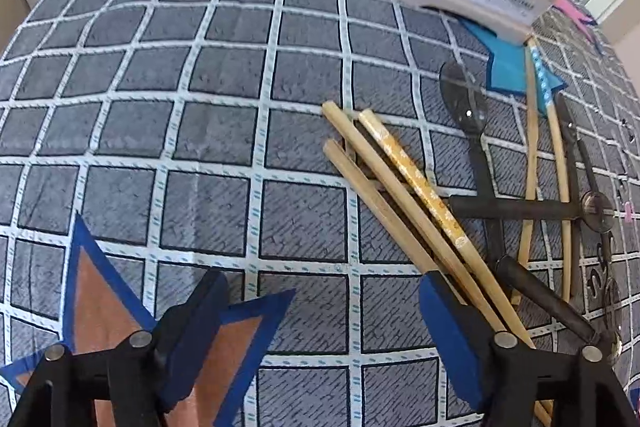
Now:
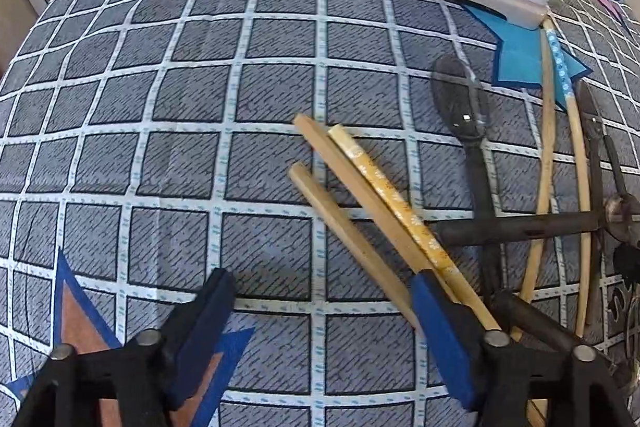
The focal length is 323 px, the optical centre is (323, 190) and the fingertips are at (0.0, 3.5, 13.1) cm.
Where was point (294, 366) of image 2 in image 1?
[333, 325]
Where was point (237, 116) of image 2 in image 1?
[273, 95]
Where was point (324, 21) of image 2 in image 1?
[346, 21]
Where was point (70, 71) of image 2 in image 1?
[91, 40]
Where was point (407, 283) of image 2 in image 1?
[427, 250]
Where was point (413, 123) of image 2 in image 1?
[425, 115]
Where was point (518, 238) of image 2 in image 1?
[512, 218]
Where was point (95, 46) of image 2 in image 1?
[119, 18]
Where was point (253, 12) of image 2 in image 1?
[281, 5]
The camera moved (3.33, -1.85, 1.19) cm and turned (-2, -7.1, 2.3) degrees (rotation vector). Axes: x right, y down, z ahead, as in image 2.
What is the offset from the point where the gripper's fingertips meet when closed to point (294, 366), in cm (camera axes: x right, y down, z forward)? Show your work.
In image 1: (333, 325)
Lens distortion: large, but it mostly cancels out here
Without the rotation = (333, 325) rotated by (2, 7.1, -2.3) degrees = (378, 312)
Shift in x = 378 - 294 = 84 px
Pixels from centre = 378 - 323 = 55 px
Depth = (focal length * move right - pixels from centre * move ahead) / shift = (323 * 3.33 - 55 * 1.19) / 84 = (1075.59 - 65.45) / 84 = 1010.14 / 84 = 12.0 cm
Right of the camera ~ -1.2 cm
Down from the camera ~ 7.3 cm
From the fingertips = (right, down, depth) - fingertips = (-1.2, 7.3, 12.0) - (0.0, 3.5, 13.1) = (-1.2, 3.8, -1.1) cm
If I closed now, would that point be between the fingertips? no
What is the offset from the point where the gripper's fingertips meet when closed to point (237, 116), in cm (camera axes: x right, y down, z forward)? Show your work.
In image 1: (273, 95)
Lens distortion: small
Without the rotation = (273, 95) rotated by (2, 7.1, -2.3) degrees = (309, 85)
Shift in x = 309 - 237 = 72 px
Pixels from centre = 309 - 323 = -14 px
Depth = (focal length * move right - pixels from centre * move ahead) / shift = (323 * 3.33 - (-14) * 1.19) / 72 = (1075.59 - (-16.66)) / 72 = 1092.25 / 72 = 15.2 cm
Right of the camera ~ -4.2 cm
Down from the camera ~ -3.7 cm
From the fingertips = (right, down, depth) - fingertips = (-4.2, -3.7, 15.2) - (0.0, 3.5, 13.1) = (-4.2, -7.2, 2.1) cm
If I closed now, would that point be between the fingertips? no
